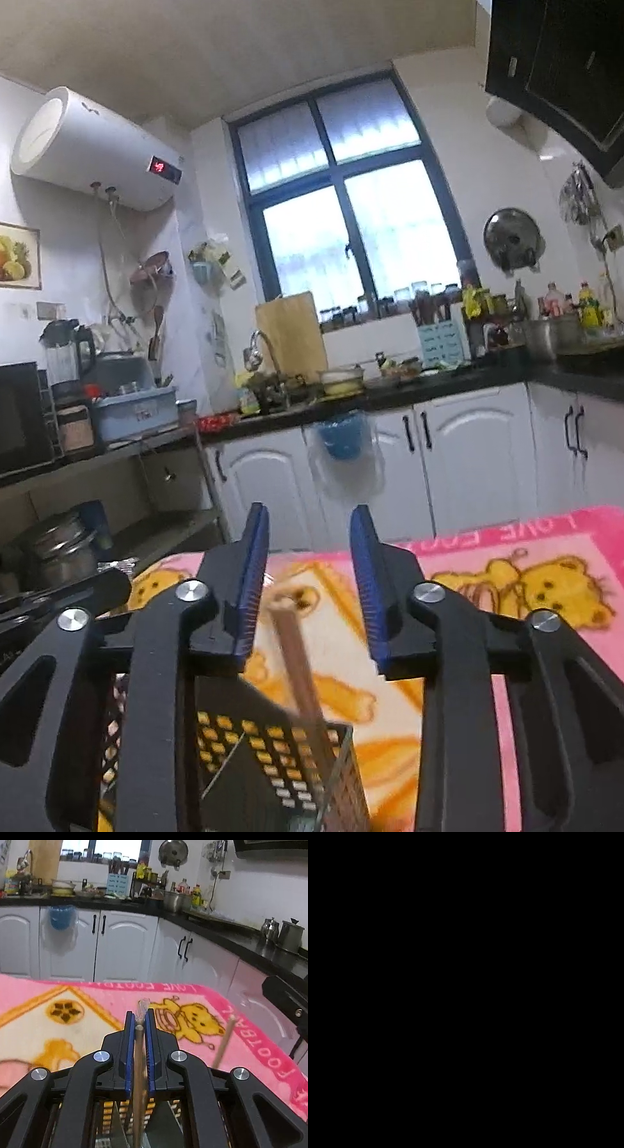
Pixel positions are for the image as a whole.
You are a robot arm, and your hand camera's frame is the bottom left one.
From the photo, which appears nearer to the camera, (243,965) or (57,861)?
(243,965)

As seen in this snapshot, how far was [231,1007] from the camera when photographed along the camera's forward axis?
0.594 metres

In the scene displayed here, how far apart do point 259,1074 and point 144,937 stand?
1191 mm

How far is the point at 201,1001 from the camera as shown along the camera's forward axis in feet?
1.957

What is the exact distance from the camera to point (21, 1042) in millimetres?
302

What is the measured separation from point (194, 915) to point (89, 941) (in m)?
0.701

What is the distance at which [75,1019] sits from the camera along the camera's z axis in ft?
1.323

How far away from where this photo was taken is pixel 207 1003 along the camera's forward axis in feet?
1.955

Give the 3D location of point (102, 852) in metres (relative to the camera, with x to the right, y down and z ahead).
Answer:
(-0.460, -1.305, 1.463)

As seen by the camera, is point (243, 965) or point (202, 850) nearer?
point (243, 965)

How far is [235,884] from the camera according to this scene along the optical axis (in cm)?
131.3

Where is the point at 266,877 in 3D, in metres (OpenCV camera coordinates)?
(0.784, -0.748, 1.026)

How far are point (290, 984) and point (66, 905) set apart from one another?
1242 millimetres

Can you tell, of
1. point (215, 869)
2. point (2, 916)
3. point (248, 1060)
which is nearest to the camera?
point (248, 1060)

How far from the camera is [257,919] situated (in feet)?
3.797

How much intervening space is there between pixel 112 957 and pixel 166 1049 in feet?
4.418

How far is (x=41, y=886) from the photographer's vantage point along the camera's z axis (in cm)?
131.0
